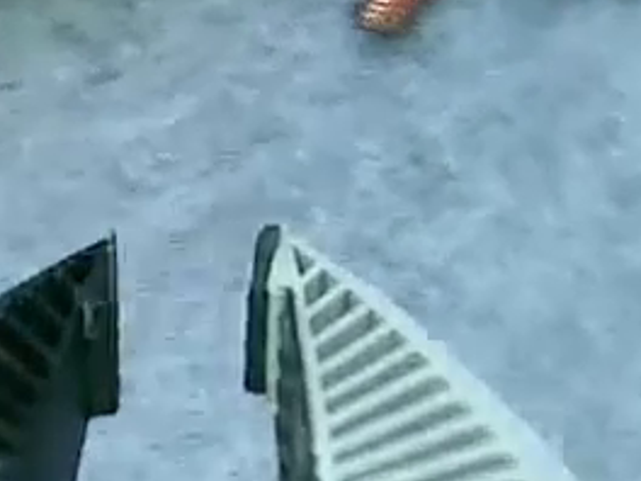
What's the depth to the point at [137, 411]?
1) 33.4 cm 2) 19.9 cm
2) 19.9 cm
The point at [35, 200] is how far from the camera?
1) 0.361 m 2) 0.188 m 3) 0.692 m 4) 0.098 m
2) 0.188 m
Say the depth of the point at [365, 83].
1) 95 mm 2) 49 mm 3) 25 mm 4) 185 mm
4) 185 mm
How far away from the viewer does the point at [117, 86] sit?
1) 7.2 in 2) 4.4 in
1) 7.2 in
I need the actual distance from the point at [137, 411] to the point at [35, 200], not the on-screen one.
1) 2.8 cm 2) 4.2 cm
2) 4.2 cm
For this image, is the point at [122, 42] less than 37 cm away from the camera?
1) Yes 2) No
1) Yes
